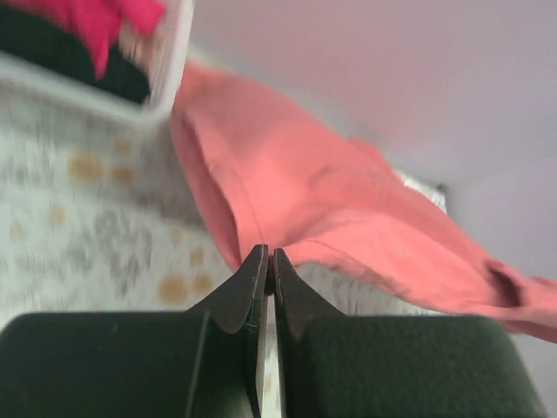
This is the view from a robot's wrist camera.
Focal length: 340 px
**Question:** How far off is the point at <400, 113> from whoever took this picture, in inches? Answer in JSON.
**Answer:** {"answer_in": 27.2}

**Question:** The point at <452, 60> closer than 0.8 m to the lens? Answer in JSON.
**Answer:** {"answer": true}

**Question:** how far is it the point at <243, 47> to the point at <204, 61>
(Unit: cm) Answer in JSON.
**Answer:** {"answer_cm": 7.0}

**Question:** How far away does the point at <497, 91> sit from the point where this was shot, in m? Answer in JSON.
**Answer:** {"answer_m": 0.616}

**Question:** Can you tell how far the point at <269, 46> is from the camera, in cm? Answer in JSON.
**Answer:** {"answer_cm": 56.2}

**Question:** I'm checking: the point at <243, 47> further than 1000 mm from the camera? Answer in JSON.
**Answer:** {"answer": false}

